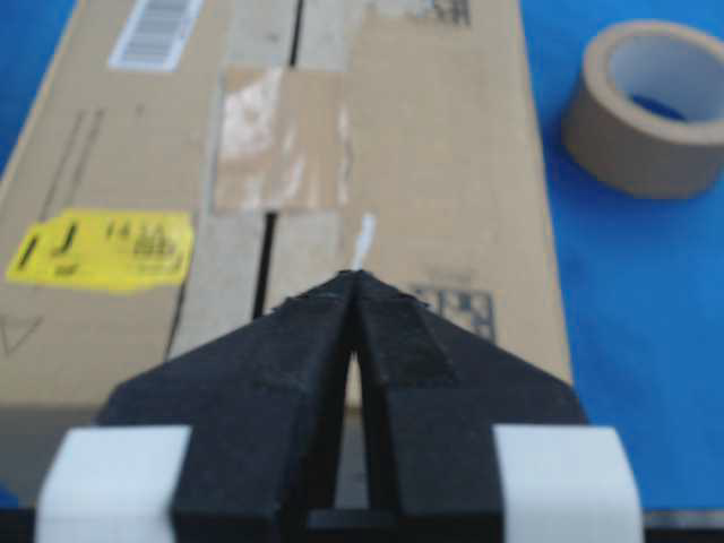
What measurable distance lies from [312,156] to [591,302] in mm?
189

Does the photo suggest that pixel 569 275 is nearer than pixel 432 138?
No

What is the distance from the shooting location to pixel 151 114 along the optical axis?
0.910 feet

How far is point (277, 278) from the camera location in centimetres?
22.9

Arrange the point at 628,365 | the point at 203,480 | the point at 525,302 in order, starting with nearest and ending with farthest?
the point at 203,480 < the point at 525,302 < the point at 628,365

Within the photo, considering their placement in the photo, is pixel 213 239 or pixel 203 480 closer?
pixel 203 480

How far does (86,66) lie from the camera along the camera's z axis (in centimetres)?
29.7

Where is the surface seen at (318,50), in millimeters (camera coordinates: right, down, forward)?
(-13, -89, 298)

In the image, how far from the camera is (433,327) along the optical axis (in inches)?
4.07

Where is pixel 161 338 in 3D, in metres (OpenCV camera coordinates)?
(-0.058, 0.022, 0.221)

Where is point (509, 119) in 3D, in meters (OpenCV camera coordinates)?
(0.064, -0.059, 0.289)

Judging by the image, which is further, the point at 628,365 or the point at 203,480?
the point at 628,365

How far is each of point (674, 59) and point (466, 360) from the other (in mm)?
421

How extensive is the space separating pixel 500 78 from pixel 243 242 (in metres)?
0.14

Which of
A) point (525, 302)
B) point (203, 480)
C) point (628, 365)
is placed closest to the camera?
point (203, 480)

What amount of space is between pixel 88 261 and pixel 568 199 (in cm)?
28.2

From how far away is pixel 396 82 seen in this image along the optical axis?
291 mm

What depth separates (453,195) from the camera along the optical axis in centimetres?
25.6

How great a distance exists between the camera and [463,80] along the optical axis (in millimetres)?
297

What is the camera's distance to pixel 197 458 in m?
0.06

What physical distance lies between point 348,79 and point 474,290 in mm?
108

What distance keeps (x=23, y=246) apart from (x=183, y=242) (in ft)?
0.18

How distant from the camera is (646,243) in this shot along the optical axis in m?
0.40
